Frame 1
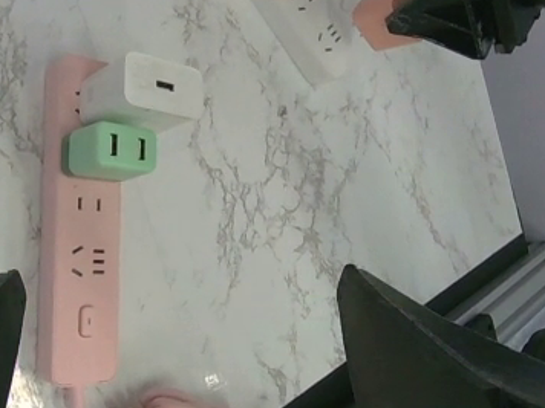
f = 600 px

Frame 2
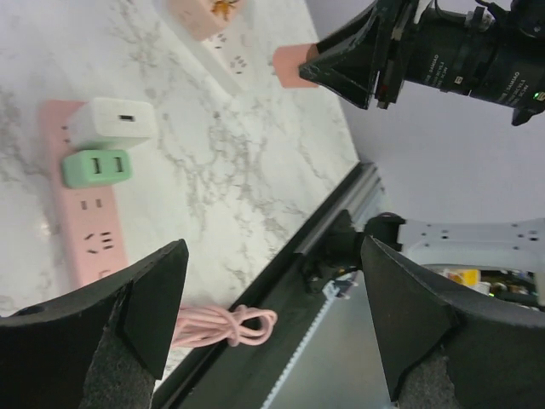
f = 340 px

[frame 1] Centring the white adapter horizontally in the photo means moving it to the right.
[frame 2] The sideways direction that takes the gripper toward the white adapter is left.
